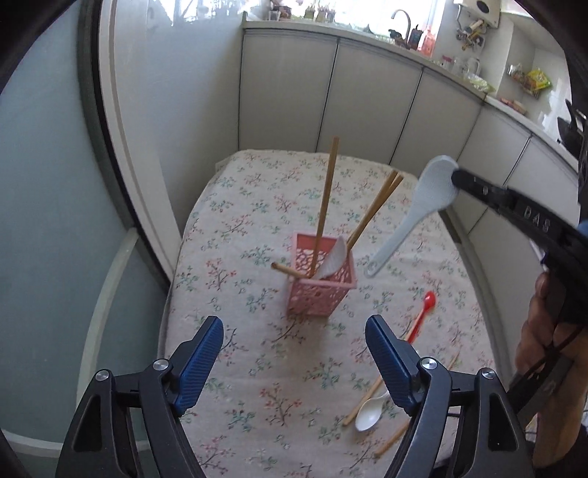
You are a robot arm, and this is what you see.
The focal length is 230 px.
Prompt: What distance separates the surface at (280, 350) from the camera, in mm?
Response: 296 mm

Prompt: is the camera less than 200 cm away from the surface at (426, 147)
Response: yes

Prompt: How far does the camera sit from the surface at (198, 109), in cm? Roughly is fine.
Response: 52 cm

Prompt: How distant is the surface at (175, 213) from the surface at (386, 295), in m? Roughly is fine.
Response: 0.55 m

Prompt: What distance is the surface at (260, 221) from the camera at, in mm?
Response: 441 mm

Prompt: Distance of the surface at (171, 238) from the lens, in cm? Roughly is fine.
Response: 32 cm

